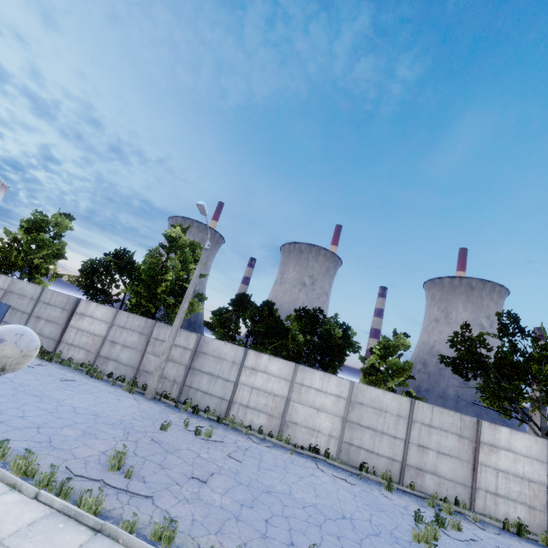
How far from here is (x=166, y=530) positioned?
5176mm

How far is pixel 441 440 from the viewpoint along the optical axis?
41.6ft

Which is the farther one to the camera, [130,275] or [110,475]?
[130,275]

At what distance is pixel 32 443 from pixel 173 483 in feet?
12.3

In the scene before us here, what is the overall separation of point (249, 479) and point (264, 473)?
936 millimetres

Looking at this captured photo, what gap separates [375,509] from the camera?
30.0 feet

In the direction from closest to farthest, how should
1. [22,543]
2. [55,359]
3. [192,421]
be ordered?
[22,543], [192,421], [55,359]

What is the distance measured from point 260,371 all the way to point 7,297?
18015 millimetres

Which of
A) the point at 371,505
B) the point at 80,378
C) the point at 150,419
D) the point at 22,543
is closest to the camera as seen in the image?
the point at 22,543

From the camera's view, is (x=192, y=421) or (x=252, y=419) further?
(x=252, y=419)

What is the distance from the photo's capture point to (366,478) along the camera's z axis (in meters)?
12.0

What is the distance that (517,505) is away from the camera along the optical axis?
1167 centimetres

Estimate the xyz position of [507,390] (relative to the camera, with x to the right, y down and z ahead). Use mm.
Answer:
(14503, 7265, 17031)

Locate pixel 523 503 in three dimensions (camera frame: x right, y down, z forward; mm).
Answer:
(10632, 9757, 11672)

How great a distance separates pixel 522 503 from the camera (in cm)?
1167

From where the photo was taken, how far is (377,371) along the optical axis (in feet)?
62.6

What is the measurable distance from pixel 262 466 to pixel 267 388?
4.69 metres

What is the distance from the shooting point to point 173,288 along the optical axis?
18.6m

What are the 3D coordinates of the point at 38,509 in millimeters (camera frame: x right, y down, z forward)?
(-4305, 4305, 5000)

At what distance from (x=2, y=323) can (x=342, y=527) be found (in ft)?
74.0

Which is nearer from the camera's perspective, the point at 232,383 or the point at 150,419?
the point at 150,419

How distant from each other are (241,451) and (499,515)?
37.4 feet

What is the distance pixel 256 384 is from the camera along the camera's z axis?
1465cm
